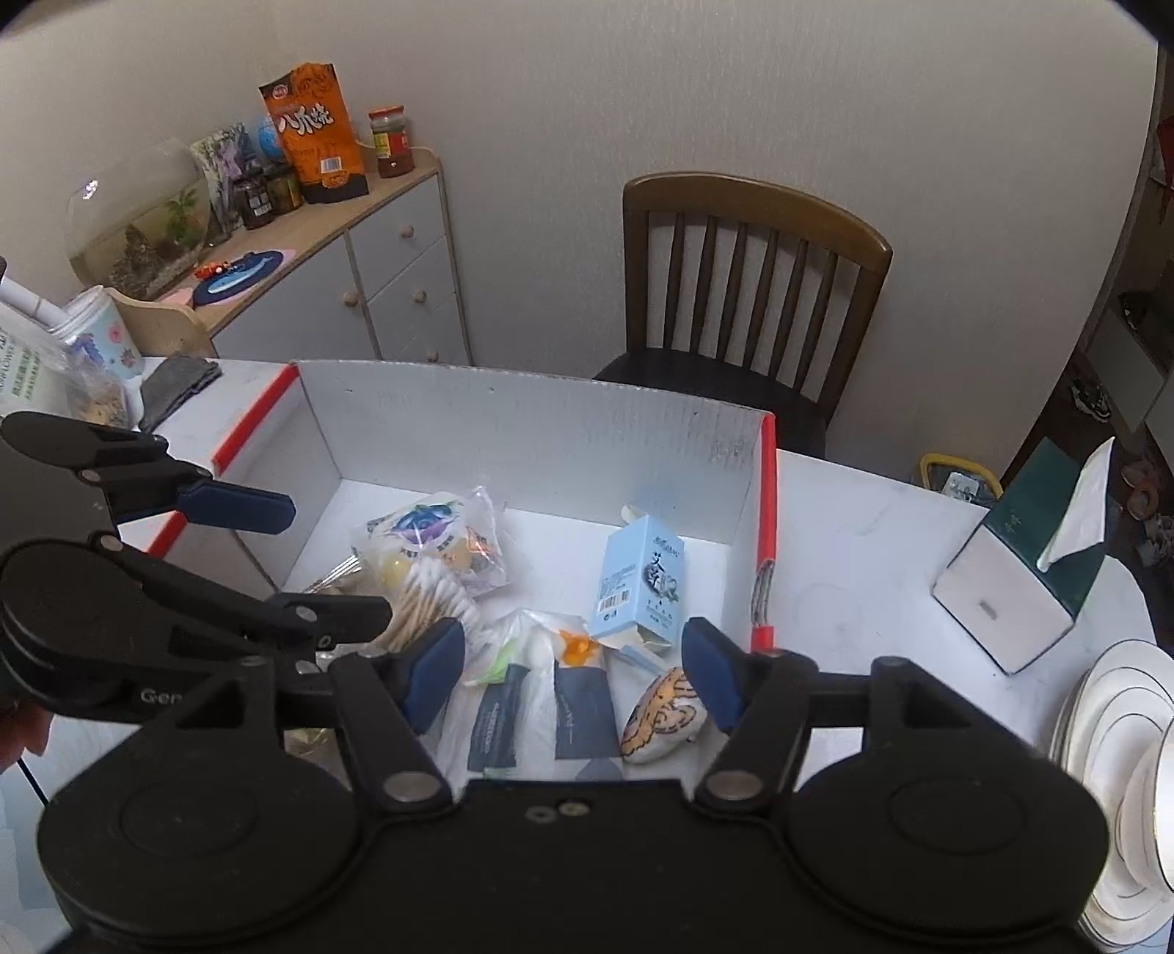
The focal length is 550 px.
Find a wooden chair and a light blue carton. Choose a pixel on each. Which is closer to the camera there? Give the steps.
Wooden chair: at (731, 297), depth: about 91.5 cm
Light blue carton: at (643, 580), depth: about 26.5 cm
Comparison: 26.5 < 91.5
Closer: light blue carton
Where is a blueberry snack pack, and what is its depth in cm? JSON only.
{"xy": [434, 533], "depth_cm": 27.7}
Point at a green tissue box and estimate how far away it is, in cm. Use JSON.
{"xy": [1028, 580], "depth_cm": 22.4}
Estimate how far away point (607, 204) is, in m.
0.871
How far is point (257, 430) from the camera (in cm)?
27.2
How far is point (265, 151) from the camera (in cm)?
73.7
